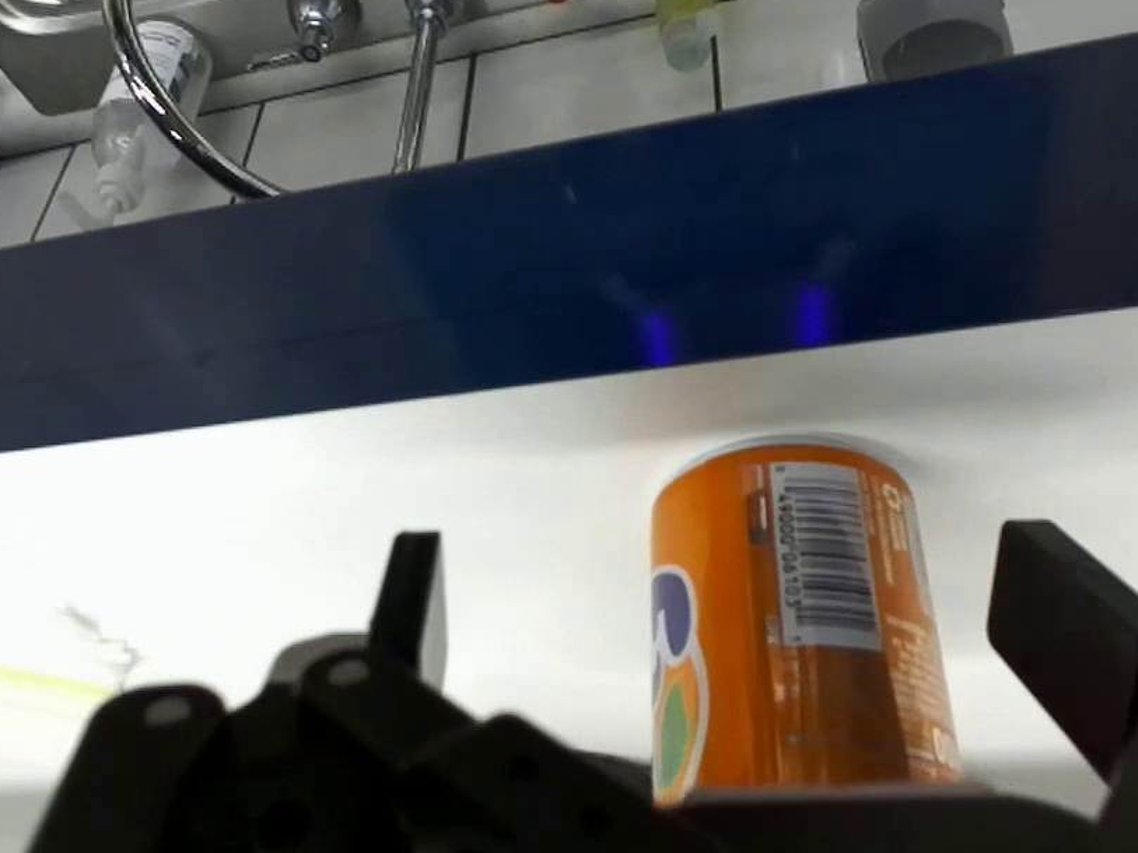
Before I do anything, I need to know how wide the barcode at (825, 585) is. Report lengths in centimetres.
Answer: 1.8 cm, roughly.
